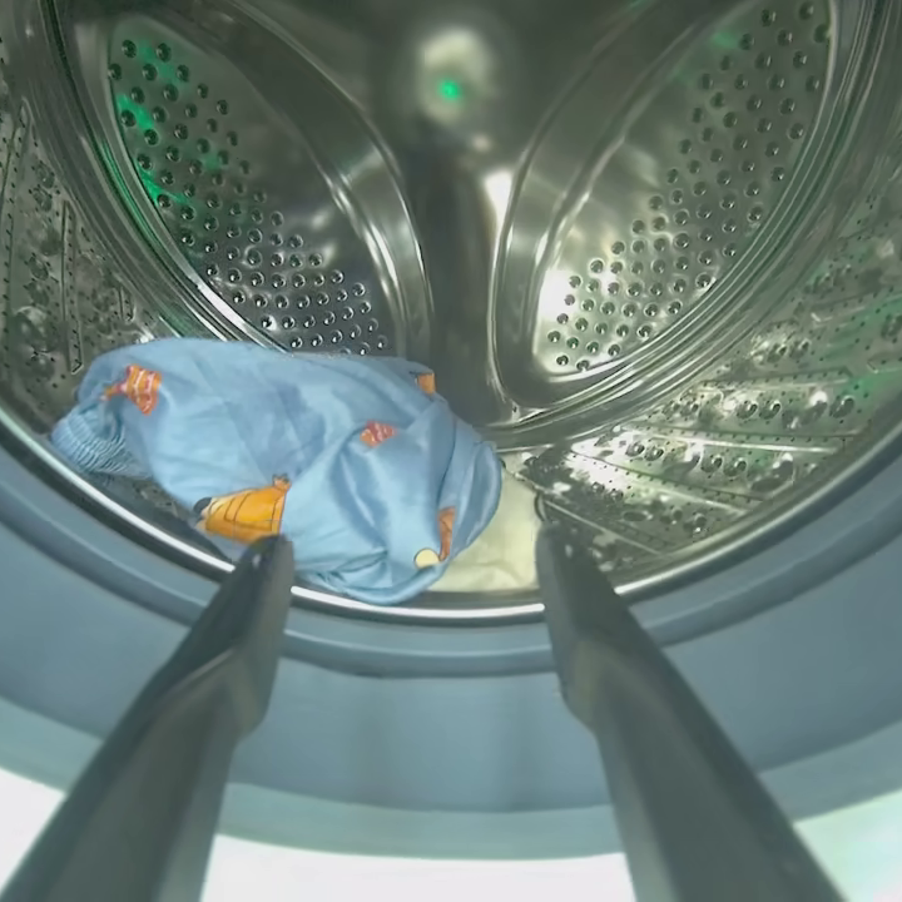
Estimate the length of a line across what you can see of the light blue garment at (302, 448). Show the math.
Physical span ≈ 14.8 cm
Opposite edges: (93, 364), (487, 523)
Span in the image = √((487 − 93)² + (523 − 364)²) = 425 px
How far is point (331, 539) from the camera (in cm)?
20.1
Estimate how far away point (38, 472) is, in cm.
17.6
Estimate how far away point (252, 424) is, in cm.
19.7
